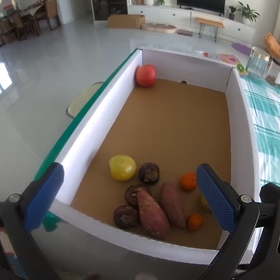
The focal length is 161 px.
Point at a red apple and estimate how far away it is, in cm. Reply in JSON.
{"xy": [145, 75], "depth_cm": 44.2}
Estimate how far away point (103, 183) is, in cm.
28.5
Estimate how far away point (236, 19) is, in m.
1.93
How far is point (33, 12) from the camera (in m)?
2.60
